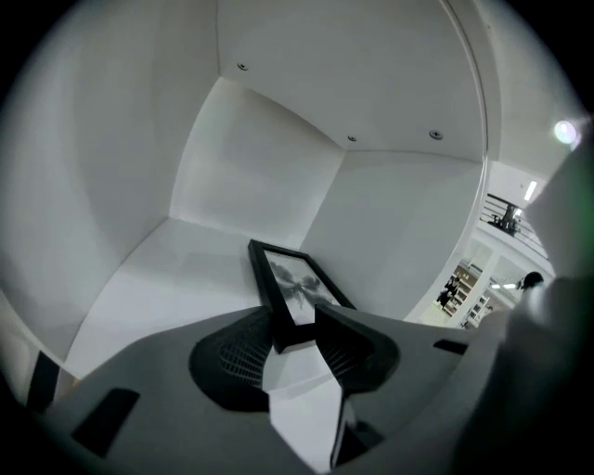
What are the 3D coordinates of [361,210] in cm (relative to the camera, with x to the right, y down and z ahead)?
(9.4, -4.0, 19.1)

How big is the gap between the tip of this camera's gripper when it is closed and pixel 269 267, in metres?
0.078

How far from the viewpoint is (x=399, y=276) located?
12.9cm

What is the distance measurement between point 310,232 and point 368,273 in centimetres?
15.1

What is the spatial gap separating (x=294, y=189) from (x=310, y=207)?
4.9 centimetres

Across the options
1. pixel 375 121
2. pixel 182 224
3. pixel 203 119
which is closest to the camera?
pixel 375 121

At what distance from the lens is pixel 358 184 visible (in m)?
0.204

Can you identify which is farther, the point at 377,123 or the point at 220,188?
the point at 220,188

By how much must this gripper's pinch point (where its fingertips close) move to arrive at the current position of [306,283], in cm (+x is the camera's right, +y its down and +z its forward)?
(0.5, 0.9, 7.3)

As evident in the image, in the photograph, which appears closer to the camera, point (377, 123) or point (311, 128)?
point (377, 123)

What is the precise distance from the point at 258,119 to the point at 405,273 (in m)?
0.283

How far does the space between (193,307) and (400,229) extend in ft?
0.713

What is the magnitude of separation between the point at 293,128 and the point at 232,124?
9.7 centimetres

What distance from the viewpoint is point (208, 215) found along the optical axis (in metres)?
0.208

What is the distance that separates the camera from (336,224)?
229 millimetres

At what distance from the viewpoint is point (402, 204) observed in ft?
0.463

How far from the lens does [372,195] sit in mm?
179

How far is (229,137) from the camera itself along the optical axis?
0.171m

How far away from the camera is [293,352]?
0.094 meters

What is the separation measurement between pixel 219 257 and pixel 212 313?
0.284 ft

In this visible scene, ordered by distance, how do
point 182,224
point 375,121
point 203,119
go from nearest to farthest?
point 375,121 → point 203,119 → point 182,224

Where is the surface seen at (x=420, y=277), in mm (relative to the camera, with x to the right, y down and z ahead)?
(123, 41, 110)

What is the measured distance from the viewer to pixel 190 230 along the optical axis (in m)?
0.186

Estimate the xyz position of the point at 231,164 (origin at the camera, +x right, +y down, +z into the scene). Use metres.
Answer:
(-0.100, -0.112, 0.190)

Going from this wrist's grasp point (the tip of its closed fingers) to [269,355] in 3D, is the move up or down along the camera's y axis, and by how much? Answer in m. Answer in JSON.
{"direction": "down", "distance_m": 0.034}

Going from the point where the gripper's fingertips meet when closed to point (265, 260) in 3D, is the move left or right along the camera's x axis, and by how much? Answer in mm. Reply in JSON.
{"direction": "left", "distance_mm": 50}
